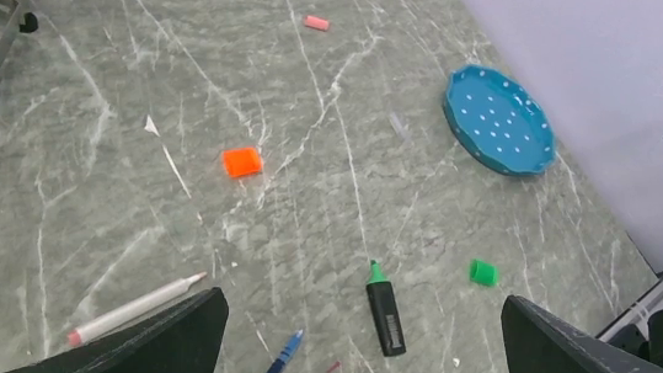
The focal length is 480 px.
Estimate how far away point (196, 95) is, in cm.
50.4
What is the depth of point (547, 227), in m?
0.673
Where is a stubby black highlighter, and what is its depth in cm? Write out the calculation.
Location: (379, 287)
Opposite edges: (373, 261), (394, 354)
Size in the image = √((394 − 373)² + (354 − 261)²) = 95 px
Physical size ≈ 9.7 cm
Distance = focal length × physical size ÷ size in the image = 480 × 9.7 ÷ 95 = 49.0 cm
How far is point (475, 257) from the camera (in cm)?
58.3
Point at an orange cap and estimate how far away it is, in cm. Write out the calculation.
Location: (242, 163)
Opposite edges: (225, 165), (260, 159)
Size in the image = √((260 − 225)² + (165 − 159)²) = 36 px
Physical size ≈ 3.6 cm
Distance = focal length × physical size ÷ size in the image = 480 × 3.6 ÷ 36 = 48.0 cm
